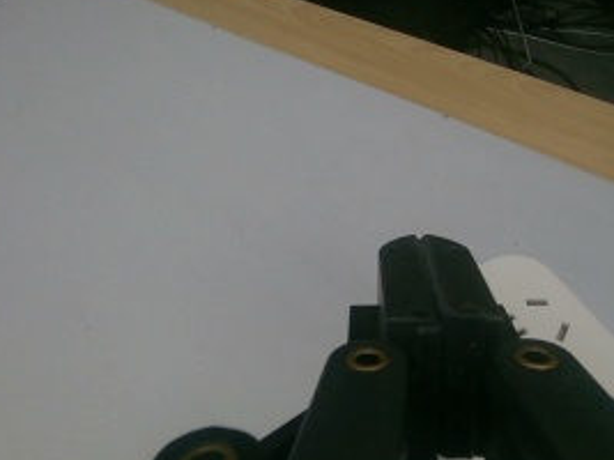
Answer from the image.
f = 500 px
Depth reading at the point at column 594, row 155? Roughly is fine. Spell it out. Two hundred eighty-one millimetres.
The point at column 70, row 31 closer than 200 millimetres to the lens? No.
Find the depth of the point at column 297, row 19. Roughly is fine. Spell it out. Four hundred twelve millimetres.
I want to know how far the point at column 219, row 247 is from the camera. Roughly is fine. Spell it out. Two hundred forty-three millimetres.
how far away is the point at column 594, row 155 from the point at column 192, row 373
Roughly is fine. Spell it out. Two hundred fifty-one millimetres.
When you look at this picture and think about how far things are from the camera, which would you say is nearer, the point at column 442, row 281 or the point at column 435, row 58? The point at column 442, row 281.
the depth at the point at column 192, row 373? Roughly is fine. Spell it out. Two hundred one millimetres.
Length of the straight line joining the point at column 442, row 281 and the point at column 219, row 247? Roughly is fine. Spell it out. One hundred seventy-five millimetres.
